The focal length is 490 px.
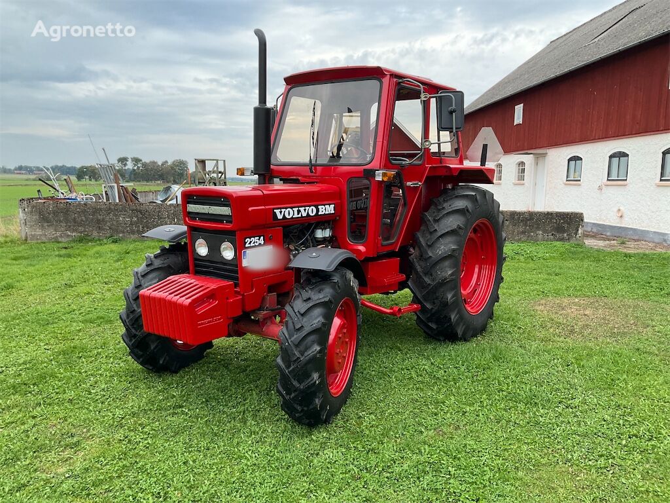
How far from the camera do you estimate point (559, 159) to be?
51.3 ft

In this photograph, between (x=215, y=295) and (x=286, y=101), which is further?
(x=286, y=101)

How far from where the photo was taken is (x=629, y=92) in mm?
12250

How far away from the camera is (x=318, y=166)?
406 centimetres

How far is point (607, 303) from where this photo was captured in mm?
5883

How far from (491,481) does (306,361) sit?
121 centimetres

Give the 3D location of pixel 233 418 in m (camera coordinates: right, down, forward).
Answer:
(-0.68, 1.11, 3.25)

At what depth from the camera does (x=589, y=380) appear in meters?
3.77

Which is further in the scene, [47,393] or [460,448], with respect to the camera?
[47,393]

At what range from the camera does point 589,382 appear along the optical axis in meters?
3.75

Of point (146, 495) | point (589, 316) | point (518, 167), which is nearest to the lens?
point (146, 495)

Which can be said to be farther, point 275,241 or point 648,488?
point 275,241

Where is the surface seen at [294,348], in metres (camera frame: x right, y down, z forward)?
(-0.25, 0.59, 2.98)

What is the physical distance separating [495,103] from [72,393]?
64.6ft

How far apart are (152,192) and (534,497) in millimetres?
18090

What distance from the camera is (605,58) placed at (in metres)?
13.0

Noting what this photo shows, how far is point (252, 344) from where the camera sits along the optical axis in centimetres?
456

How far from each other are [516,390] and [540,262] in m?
5.23

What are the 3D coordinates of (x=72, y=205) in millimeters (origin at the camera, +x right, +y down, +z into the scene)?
(-5548, -977, 10312)

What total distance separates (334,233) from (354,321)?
817 millimetres

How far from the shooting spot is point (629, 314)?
5.46 meters

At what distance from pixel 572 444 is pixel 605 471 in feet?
0.83

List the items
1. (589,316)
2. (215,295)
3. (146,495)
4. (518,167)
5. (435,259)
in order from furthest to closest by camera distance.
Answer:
(518,167)
(589,316)
(435,259)
(215,295)
(146,495)
